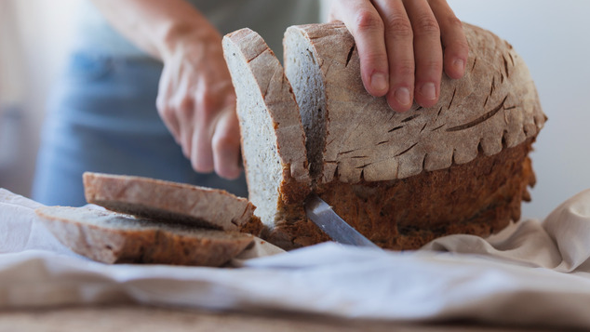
- the loaf of bread seen at (x=380, y=140)_width: 14.2cm
- Euclidean the loaf of bread seen at (x=380, y=140)–the knife seen at (x=334, y=224): 6.4cm
